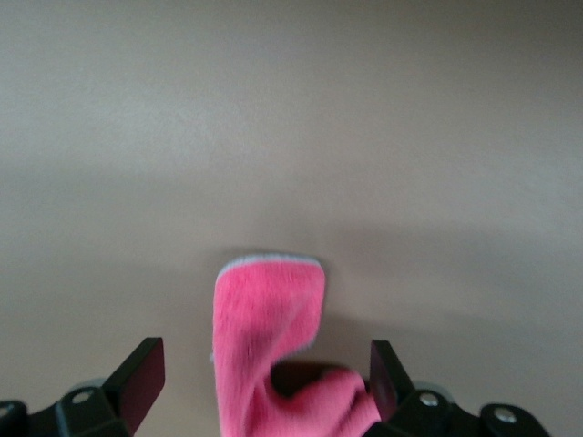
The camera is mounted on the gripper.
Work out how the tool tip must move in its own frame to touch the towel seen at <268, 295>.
Left by 0 centimeters / up by 1 centimeter / forward by 4 centimeters.
